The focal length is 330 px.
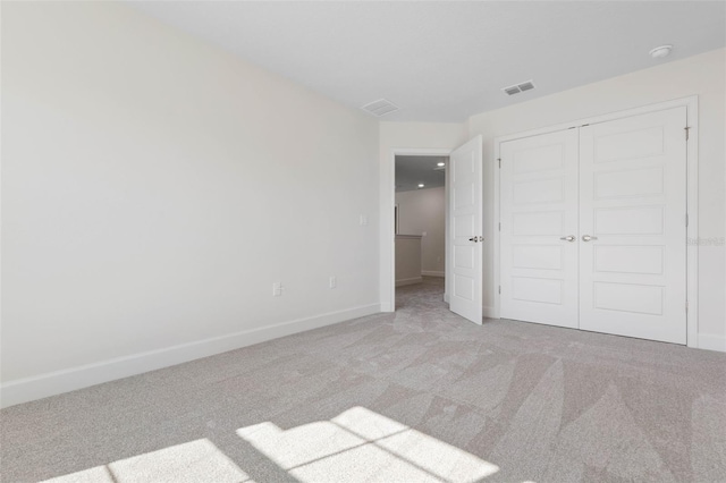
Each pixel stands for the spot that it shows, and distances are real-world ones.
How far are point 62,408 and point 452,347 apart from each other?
2.61 m

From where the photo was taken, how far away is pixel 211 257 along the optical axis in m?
2.66

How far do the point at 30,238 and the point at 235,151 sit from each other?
146cm

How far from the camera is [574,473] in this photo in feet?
4.10

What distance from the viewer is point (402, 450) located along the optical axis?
1.39m

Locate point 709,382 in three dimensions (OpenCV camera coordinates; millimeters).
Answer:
(2199, 896, 2078)

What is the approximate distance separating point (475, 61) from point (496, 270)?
232cm

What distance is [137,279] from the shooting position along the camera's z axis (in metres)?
2.27

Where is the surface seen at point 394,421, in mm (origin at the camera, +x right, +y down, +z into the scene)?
(155, 891, 1622)

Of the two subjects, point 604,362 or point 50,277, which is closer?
point 50,277

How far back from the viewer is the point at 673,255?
2953mm

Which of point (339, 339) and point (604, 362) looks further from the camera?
point (339, 339)

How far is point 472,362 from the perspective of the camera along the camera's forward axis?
2.46 metres

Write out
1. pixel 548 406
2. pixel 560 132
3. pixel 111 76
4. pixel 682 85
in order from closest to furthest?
pixel 548 406 < pixel 111 76 < pixel 682 85 < pixel 560 132

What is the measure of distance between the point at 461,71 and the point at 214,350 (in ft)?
10.9

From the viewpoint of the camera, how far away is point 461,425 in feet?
5.20

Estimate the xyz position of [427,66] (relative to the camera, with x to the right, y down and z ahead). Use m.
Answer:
(0.59, -1.61, 3.01)

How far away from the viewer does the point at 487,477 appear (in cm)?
122

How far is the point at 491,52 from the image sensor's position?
2781 millimetres

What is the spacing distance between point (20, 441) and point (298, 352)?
1.60 metres

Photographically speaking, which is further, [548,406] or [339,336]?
[339,336]

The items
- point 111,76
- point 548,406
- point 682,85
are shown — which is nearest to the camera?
point 548,406

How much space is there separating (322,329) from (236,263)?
1168 millimetres
